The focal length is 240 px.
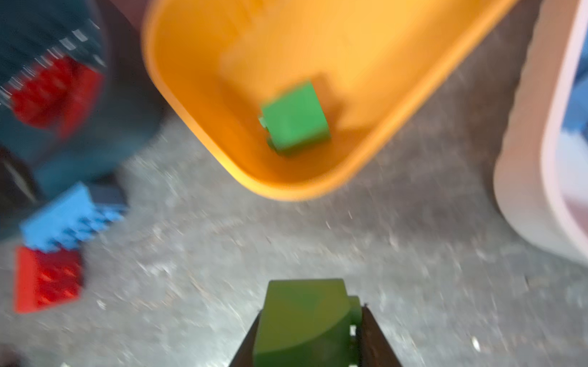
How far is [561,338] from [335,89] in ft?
0.715

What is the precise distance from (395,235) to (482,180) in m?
0.071

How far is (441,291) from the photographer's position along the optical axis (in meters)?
0.160

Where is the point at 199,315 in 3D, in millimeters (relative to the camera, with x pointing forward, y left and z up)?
(198, 75, -99)

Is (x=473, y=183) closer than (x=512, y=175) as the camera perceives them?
No

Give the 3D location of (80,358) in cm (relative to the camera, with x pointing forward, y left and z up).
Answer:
(21.7, 18.0, -14.0)

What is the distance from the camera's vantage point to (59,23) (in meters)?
0.244

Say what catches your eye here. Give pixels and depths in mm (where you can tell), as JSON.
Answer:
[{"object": "worktop", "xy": [417, 276], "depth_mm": 165}, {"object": "green lego", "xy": [302, 346]}, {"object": "yellow tub", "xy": [193, 118], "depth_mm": 144}]

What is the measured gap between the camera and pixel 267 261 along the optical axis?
7.52 inches

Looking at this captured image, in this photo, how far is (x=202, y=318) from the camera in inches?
7.75

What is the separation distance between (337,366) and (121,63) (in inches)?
8.17

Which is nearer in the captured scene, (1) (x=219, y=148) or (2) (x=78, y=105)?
(1) (x=219, y=148)

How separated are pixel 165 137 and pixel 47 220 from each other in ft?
0.344

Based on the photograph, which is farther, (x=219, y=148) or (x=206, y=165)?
(x=206, y=165)

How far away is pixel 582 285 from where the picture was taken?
14.2 cm

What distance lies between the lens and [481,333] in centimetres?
15.2

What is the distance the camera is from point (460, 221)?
0.163 metres

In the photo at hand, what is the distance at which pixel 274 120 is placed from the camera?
166 mm
